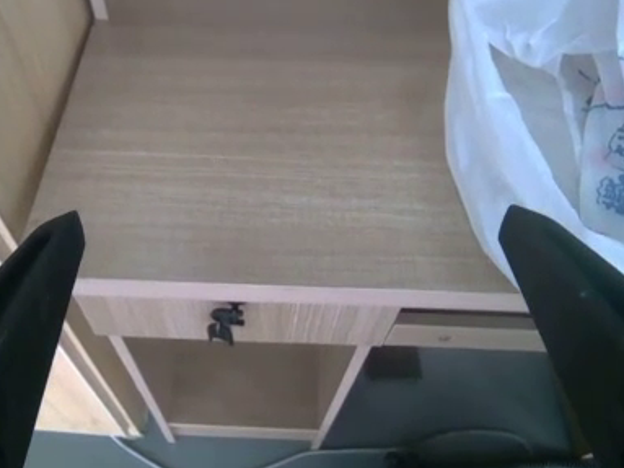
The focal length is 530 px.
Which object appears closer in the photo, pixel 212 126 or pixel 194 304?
pixel 194 304

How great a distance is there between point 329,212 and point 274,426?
1.958ft

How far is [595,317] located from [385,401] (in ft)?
3.476

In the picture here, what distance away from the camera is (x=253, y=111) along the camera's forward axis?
520 mm

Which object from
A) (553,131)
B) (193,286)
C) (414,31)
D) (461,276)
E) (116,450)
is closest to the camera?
(193,286)

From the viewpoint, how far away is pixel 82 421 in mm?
857

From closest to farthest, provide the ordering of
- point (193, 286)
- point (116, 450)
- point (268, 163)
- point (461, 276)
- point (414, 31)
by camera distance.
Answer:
point (193, 286), point (461, 276), point (268, 163), point (414, 31), point (116, 450)

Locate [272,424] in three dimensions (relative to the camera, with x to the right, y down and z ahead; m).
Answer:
(-0.071, 0.334, 0.936)

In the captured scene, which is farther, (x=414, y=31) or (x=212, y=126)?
(x=414, y=31)

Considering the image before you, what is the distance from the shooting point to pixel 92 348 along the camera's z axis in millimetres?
666

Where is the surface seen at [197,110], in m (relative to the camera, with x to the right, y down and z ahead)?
(-0.111, -0.118, 0.514)

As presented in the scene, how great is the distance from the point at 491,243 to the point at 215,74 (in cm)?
30.8

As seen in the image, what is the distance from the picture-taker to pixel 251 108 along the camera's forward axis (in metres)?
0.521

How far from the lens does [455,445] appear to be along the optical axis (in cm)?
108.0

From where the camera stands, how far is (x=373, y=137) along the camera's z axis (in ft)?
1.696

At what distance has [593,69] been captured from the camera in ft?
1.840

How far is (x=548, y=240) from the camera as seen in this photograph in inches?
4.76

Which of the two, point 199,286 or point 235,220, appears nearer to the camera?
point 199,286

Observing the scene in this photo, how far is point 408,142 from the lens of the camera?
519 mm

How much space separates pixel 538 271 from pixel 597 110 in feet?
1.616

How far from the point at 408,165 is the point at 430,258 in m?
0.098

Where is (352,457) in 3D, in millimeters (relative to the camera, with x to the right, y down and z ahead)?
(74, 427, 1041)

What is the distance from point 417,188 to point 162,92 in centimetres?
26.0
